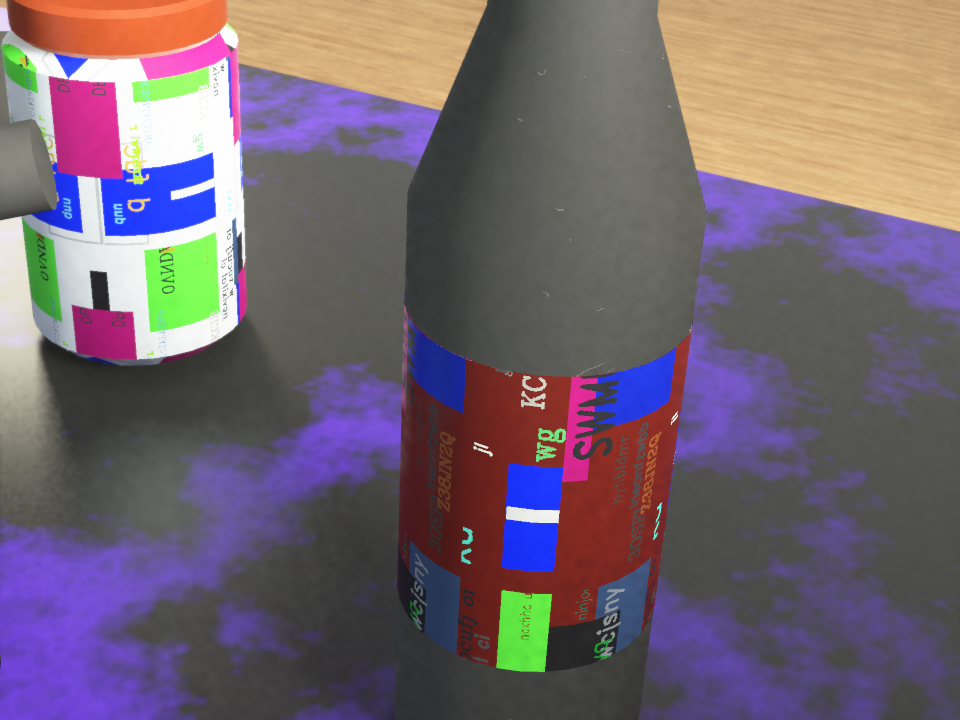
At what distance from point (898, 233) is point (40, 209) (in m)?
0.38

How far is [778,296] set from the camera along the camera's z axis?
0.57 meters

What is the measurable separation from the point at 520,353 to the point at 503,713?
9.2cm

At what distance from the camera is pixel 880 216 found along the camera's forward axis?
637mm

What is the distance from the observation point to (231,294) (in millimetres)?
514

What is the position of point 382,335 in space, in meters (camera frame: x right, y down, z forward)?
(-0.034, -0.008, 0.534)

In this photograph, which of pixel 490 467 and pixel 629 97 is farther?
pixel 490 467

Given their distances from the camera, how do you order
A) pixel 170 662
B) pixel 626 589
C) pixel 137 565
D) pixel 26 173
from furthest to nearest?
pixel 137 565
pixel 170 662
pixel 26 173
pixel 626 589

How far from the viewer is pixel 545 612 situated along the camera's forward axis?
32.5 cm

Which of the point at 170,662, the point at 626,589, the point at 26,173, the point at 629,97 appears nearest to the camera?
the point at 629,97

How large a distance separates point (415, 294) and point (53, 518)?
179mm

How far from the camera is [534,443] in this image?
0.30 metres

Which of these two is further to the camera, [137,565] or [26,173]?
[137,565]

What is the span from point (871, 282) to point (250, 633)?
0.30 metres

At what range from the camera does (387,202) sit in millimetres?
626

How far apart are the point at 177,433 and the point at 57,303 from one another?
63 millimetres

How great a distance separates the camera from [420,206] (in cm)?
29.8

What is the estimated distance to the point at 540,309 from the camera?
0.945 feet

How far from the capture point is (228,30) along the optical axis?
487mm

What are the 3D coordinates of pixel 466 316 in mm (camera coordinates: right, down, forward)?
(-3, -8, 295)

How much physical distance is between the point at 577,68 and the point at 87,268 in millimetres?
252

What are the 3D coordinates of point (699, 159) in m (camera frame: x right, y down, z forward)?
(0.429, -0.391, 3.013)

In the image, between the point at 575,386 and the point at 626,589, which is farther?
the point at 626,589
